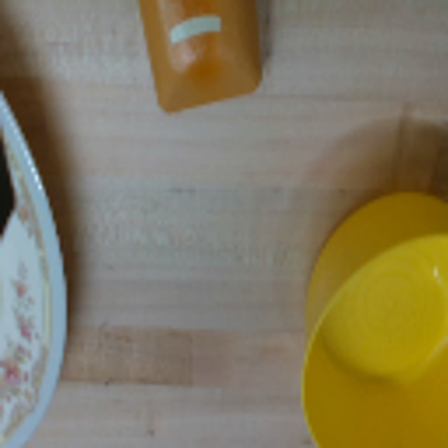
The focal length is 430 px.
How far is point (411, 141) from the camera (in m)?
0.214
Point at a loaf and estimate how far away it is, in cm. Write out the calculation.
Pixel: (204, 50)
Opposite edges: (152, 56), (260, 56)
Span in the image = 260 - 152 = 108 px
Physical span ≈ 4.5 cm
Distance from the camera = focal length · physical span / span in the image = 430 · 4.5 / 108 = 17.9 cm
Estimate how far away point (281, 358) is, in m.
0.265
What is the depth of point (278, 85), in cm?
20.5
